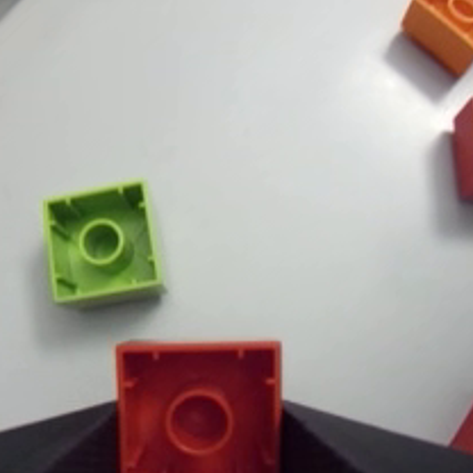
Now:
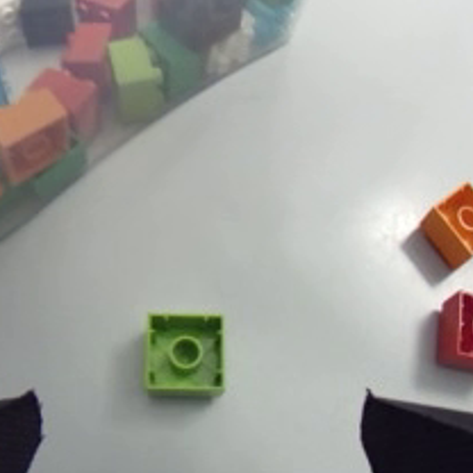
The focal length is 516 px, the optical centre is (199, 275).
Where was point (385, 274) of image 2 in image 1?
[366, 94]
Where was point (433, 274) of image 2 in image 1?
[432, 84]
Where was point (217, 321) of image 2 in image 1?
[136, 191]
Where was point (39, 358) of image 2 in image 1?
out of view
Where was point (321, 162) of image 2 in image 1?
out of view
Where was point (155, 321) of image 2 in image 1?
[55, 210]
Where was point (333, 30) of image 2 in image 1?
out of view
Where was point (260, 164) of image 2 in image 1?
out of view
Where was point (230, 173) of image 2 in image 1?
[140, 10]
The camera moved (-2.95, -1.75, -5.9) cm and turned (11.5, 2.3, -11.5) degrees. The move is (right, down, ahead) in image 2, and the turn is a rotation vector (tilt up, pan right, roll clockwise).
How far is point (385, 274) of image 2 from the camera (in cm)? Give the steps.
Same point in image 1: (366, 94)
Lens distortion: too large to triangulate
Depth ≈ 24.3 cm
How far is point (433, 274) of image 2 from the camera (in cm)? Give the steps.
Same point in image 1: (432, 84)
Lens distortion: too large to triangulate
Depth ≈ 24.4 cm
